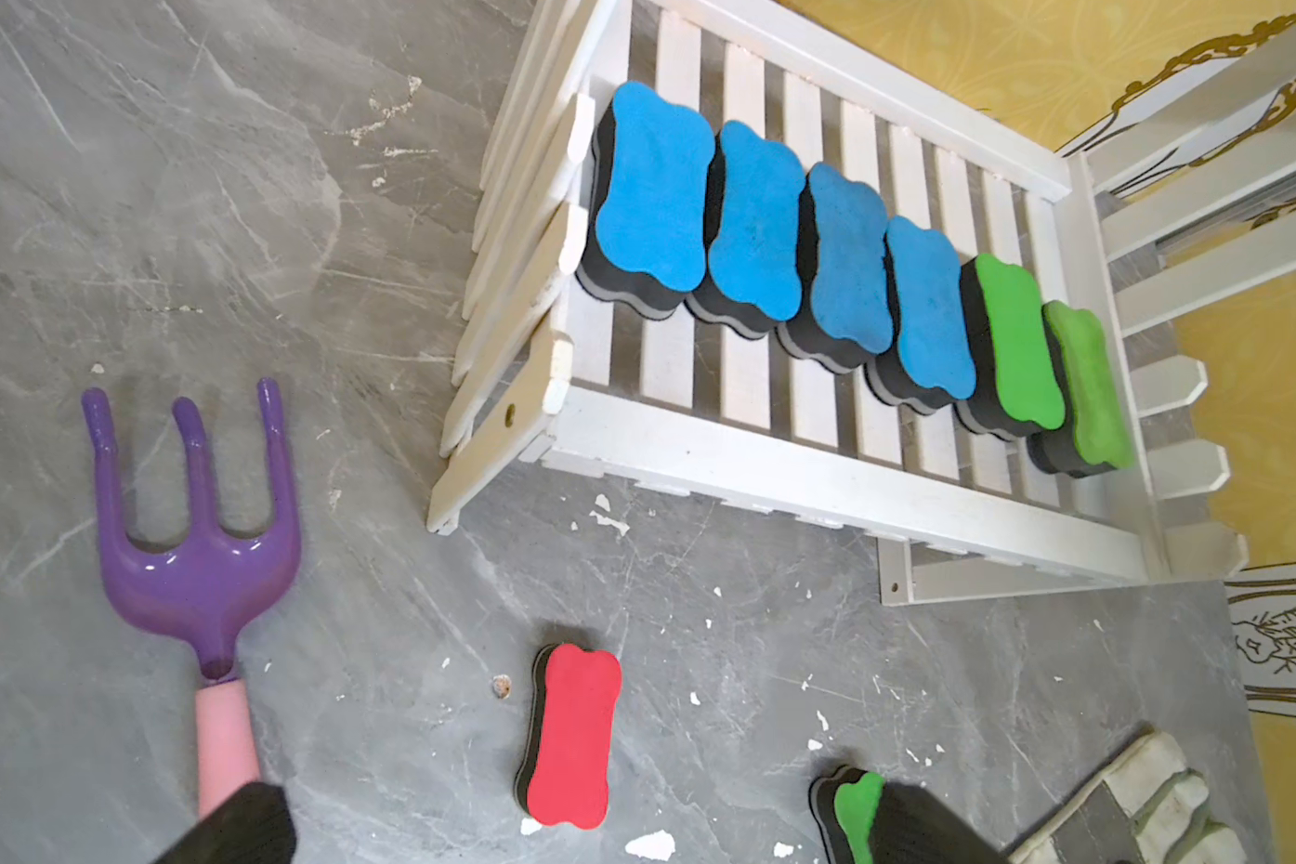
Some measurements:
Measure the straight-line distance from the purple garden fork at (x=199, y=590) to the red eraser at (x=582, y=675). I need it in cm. 16.6 cm
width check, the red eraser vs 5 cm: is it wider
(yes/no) no
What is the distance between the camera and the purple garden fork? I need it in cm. 25.1 cm
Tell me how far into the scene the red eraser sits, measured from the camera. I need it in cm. 28.7 cm
